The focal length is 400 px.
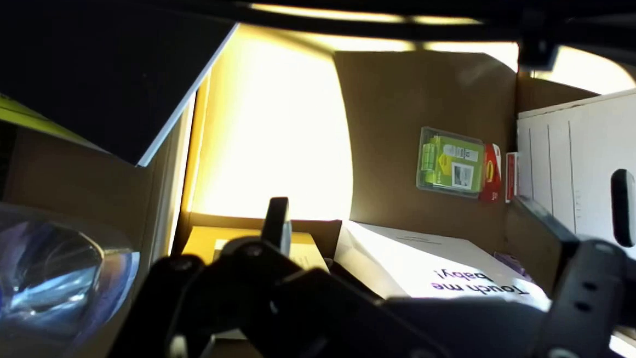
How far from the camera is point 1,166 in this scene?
0.28 m

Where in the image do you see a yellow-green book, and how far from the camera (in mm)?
[6, 109], 247 mm

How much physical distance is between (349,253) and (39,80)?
15.92 inches

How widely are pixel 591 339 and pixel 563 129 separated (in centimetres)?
65.5

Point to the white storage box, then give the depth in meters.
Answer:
(592,140), 0.578 meters

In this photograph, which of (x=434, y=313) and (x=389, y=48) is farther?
(x=389, y=48)

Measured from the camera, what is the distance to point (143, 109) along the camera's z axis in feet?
0.87

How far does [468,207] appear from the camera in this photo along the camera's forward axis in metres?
0.65

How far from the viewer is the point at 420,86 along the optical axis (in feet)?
2.09

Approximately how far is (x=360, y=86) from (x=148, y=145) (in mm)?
399

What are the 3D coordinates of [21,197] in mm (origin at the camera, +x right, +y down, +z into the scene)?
(-198, 12, 274)

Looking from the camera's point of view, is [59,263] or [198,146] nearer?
[59,263]

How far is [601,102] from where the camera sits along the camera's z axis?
568 mm

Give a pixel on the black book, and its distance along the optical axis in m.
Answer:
(105,85), 0.260 m

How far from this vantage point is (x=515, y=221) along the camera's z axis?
0.15m

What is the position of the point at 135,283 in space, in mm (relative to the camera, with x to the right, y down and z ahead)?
(-128, 73, 284)

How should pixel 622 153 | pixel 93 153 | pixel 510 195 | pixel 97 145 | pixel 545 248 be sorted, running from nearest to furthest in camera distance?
pixel 545 248
pixel 97 145
pixel 93 153
pixel 622 153
pixel 510 195

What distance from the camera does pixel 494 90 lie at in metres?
0.71

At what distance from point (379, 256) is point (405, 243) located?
95 millimetres

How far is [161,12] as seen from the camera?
276 millimetres
